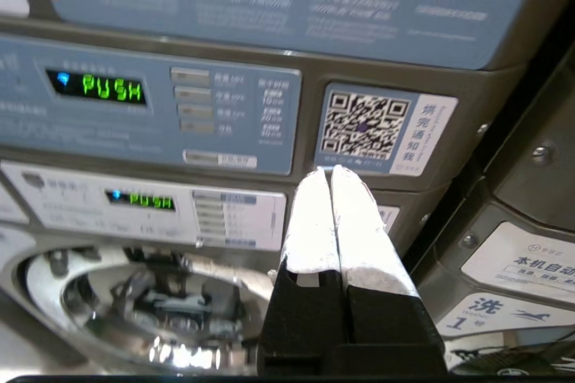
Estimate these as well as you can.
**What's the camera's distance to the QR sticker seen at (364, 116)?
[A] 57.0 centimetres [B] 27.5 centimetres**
B

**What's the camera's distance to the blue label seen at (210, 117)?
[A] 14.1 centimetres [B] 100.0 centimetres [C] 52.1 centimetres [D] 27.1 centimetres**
D

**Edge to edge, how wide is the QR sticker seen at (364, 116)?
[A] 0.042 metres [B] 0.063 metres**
B

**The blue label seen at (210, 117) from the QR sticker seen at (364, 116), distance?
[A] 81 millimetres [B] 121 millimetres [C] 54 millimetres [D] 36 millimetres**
B

